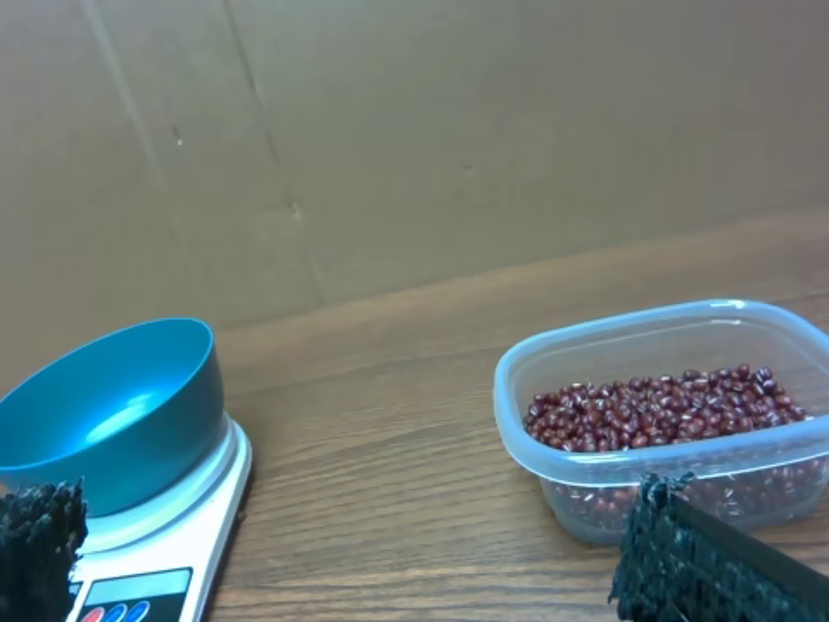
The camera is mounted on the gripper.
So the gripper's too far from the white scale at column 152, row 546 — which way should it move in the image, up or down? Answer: down
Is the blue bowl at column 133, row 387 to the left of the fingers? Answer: yep
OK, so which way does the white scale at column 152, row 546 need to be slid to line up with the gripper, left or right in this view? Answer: right
